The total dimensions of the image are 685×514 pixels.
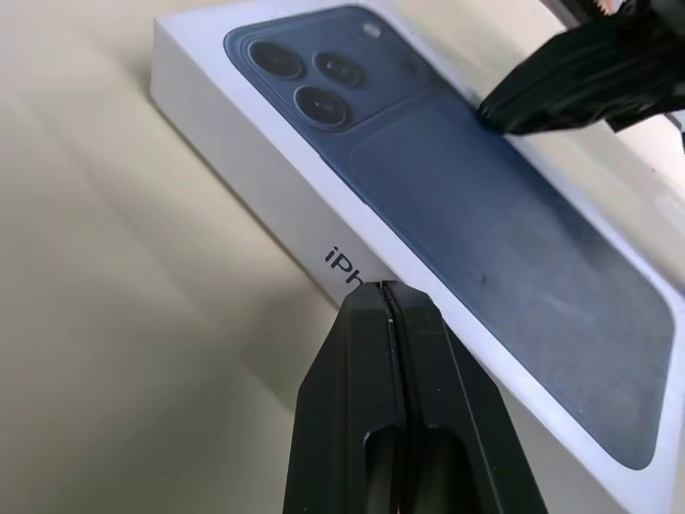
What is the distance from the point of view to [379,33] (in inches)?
6.04

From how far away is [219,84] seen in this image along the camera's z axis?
4.10 inches

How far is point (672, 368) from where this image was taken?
12.7 cm

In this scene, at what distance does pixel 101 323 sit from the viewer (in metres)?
0.090

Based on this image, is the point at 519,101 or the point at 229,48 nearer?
the point at 229,48

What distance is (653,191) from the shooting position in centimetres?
32.3

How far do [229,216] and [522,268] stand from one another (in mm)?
85

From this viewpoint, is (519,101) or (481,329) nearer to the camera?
(481,329)

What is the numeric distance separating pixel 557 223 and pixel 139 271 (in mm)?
131

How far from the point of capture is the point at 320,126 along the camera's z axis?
113mm

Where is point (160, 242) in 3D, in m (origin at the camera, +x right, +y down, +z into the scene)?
(-0.046, -0.004, 0.105)

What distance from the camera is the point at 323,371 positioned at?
2.63 inches

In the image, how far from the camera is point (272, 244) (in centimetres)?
11.8

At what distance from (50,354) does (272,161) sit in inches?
2.50

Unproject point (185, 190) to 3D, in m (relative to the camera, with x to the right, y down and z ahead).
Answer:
(-0.043, -0.019, 0.115)

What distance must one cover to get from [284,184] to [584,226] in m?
0.113

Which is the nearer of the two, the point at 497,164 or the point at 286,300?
the point at 286,300

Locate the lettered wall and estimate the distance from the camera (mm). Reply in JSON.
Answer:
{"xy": [339, 260], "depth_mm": 104}
